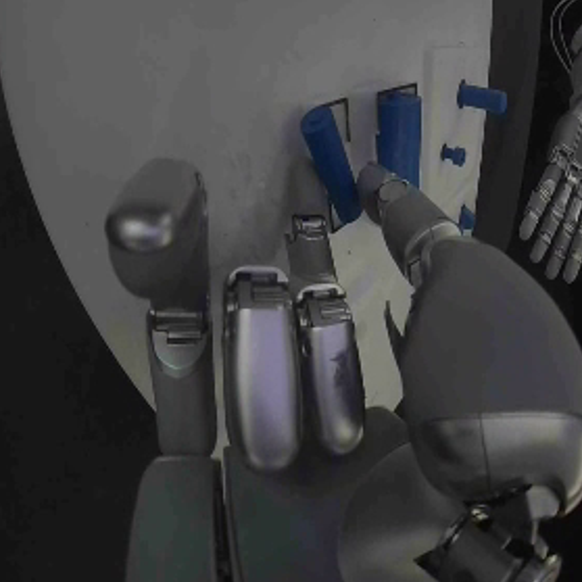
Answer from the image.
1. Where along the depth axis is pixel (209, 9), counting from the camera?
approx. 8.9 centimeters
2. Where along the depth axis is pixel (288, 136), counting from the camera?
approx. 13.1 centimeters
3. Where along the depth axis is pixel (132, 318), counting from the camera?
approx. 11.6 centimeters
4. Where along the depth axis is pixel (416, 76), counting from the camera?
approx. 16.3 centimeters
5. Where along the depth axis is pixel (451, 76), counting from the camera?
approx. 18.3 centimeters
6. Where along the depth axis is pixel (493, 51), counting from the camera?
approx. 22.9 centimeters
